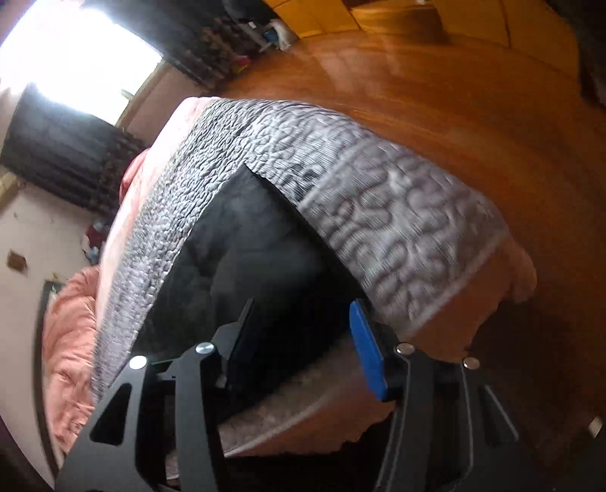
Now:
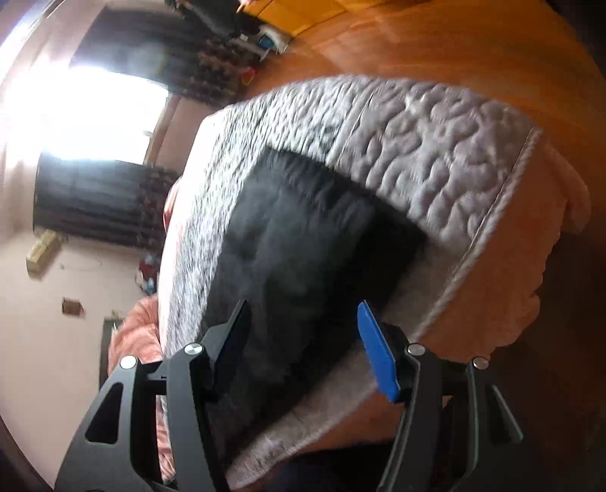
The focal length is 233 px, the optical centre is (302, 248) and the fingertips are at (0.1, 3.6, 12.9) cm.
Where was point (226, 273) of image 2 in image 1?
[180, 279]
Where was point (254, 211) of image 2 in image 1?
[219, 231]
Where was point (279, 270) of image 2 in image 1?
[234, 298]
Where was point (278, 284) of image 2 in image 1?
[230, 310]
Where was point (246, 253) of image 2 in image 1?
[204, 270]
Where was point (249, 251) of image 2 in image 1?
[206, 269]
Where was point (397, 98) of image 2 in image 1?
[382, 170]
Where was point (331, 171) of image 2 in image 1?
[302, 218]
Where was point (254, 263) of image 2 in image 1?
[210, 281]
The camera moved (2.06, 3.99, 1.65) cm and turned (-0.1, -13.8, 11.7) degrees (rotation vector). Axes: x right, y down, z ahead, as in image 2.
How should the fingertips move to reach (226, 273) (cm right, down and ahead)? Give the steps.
Match in image 1: (180, 279)
Lens distortion: too large to triangulate
Depth ≈ 29.1 cm
Right of the camera ≈ -10.0 cm
Down from the camera ≈ 3.2 cm
From the fingertips = (right, down, depth) - fingertips = (-10.0, 3.2, 29.1) - (0.1, 3.6, 12.9) = (-10.1, -0.4, 16.2) cm
Is that point where the fingertips would close? no
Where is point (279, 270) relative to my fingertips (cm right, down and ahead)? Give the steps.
Match in image 1: (234, 298)
Lens distortion: too large to triangulate
Depth ≈ 21.1 cm
Right of the camera = (x - centre x) × depth / focal length = (279 - 302) × 21.1 / 233 = -2.1 cm
Down from the camera = (y - centre y) × depth / focal length = (270 - 248) × 21.1 / 233 = 2.0 cm
From the fingertips = (right, down, depth) - fingertips = (-2.1, 2.0, 21.1) - (0.1, 3.6, 12.9) = (-2.2, -1.6, 8.2) cm
Is that point where the fingertips would close? no
